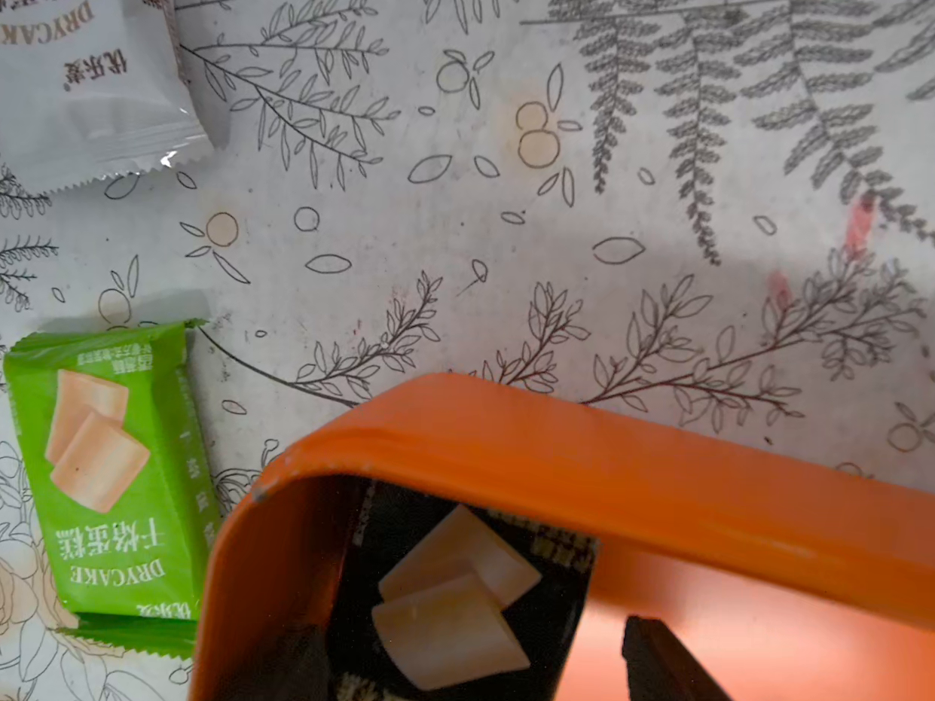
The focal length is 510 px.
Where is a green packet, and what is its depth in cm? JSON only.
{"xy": [107, 422], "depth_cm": 12.0}
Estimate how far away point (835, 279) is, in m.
0.103
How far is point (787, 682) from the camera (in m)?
0.111
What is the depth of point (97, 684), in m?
0.147
